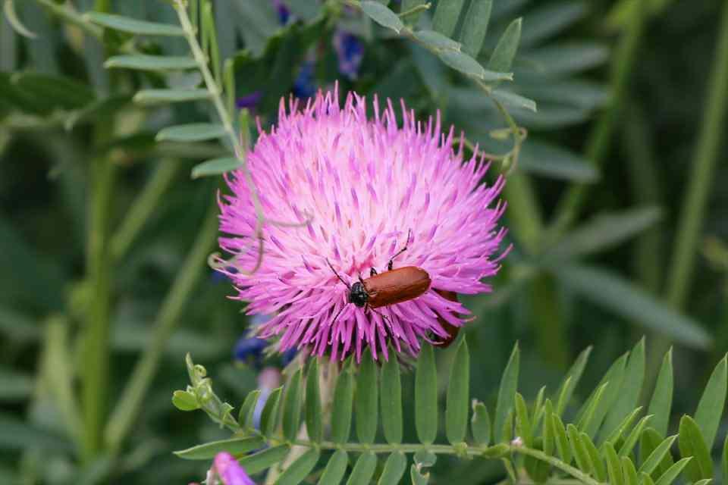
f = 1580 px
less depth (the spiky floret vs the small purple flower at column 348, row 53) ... the spiky floret
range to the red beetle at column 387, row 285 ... 22.8 centimeters
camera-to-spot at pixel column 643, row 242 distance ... 41.4 centimeters
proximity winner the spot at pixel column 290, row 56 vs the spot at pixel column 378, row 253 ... the spot at pixel column 378, row 253
